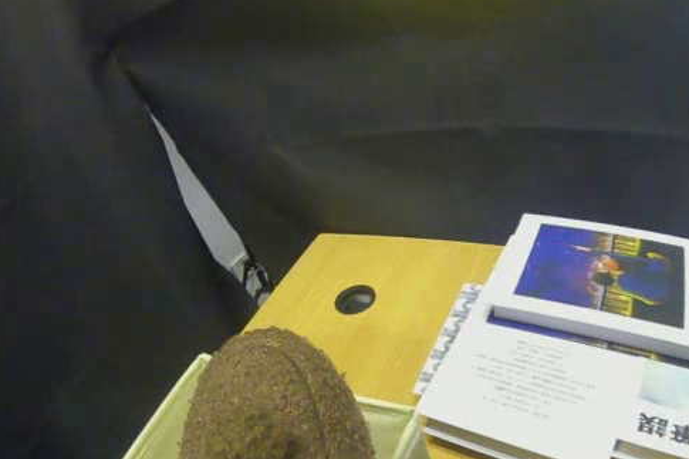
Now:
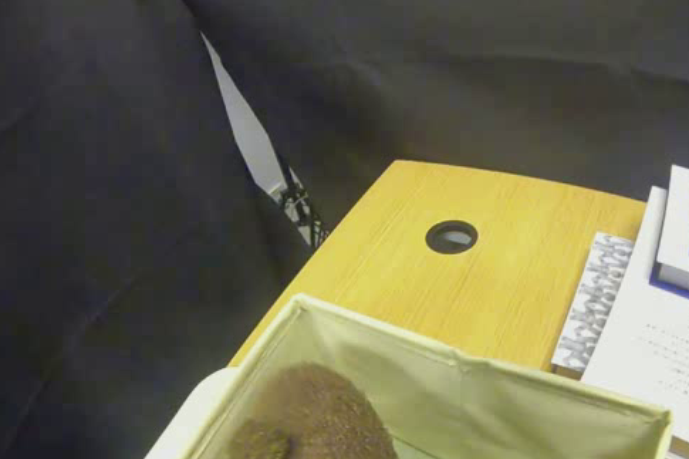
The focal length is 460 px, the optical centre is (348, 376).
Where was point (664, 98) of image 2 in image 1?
[530, 152]
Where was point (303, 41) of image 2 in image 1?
[235, 135]
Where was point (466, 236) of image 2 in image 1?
[367, 297]
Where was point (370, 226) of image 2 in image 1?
[292, 296]
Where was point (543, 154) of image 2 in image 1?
[437, 217]
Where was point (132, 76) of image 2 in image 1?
[100, 169]
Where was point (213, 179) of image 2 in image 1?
[174, 256]
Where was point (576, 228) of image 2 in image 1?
[457, 280]
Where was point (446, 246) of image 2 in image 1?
[351, 308]
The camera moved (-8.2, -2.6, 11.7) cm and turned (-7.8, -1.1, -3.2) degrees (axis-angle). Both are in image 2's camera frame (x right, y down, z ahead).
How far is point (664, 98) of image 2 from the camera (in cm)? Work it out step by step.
Same point in image 1: (530, 152)
Lens distortion: too large to triangulate
Depth by eye ≈ 29.9 cm
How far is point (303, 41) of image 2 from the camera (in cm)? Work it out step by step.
Same point in image 1: (235, 135)
Lens distortion: too large to triangulate
Depth by eye ≈ 44.6 cm
